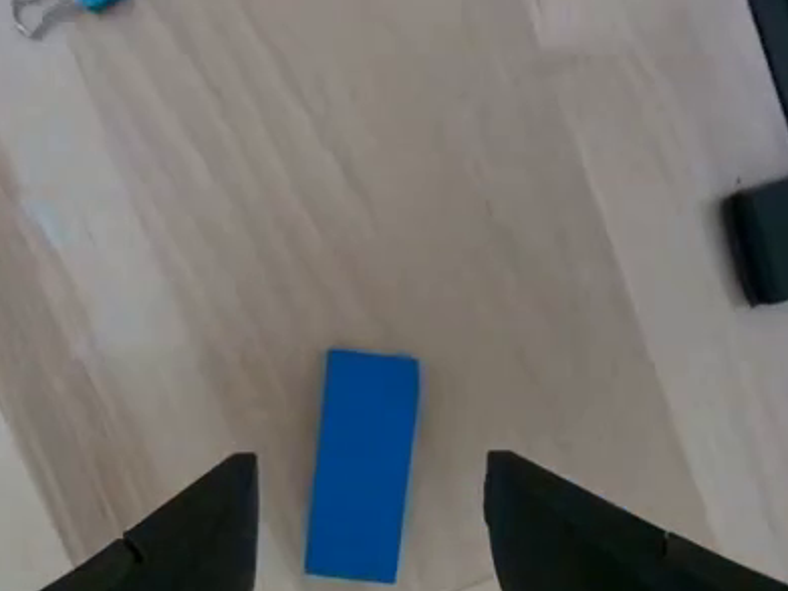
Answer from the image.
the small blue rectangular block width estimate - 0.8 inches
object length the small blue rectangular block - 2.0 inches
